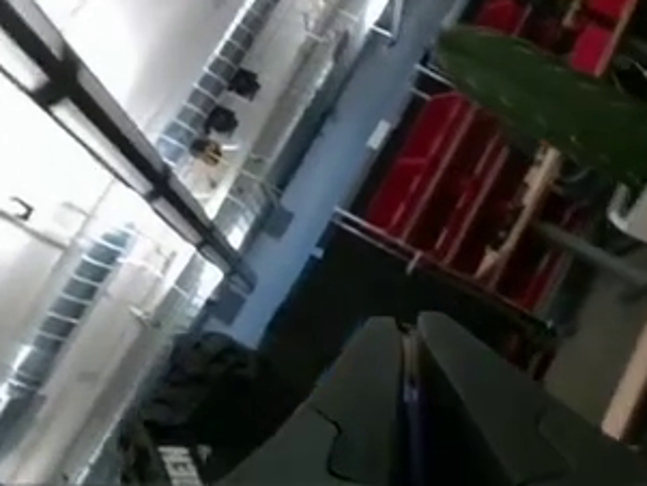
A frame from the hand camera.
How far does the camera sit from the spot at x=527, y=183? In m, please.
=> 3.58
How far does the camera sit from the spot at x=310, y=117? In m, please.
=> 4.65
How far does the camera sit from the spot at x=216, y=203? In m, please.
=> 4.29
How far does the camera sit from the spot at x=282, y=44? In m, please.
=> 4.44
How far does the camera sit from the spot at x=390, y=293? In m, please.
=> 4.00
